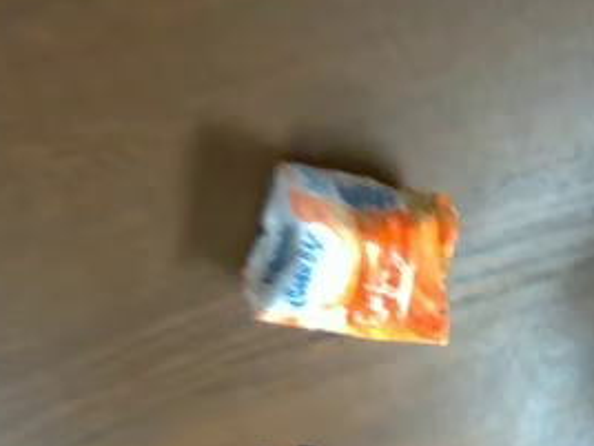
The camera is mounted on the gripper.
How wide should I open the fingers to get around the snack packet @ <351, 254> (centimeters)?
6.7cm, roughly.

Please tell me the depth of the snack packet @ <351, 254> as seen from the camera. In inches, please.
About 9.6in from the camera.

